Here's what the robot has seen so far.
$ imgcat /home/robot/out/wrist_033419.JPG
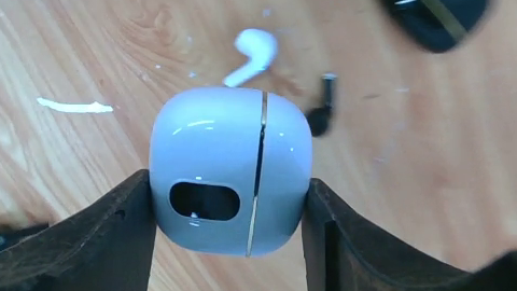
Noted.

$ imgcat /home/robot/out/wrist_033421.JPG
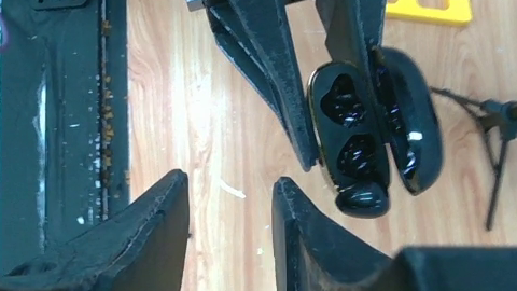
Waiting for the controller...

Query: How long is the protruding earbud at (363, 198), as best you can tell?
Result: My estimate is 1.8 centimeters.
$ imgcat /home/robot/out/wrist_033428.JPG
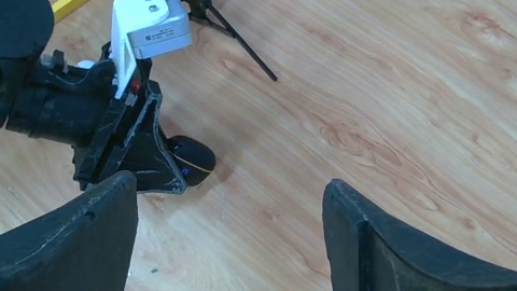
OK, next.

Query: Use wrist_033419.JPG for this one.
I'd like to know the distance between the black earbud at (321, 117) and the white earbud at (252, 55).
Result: My estimate is 5.0 centimeters.
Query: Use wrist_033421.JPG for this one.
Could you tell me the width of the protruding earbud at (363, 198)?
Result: 1.3 centimeters
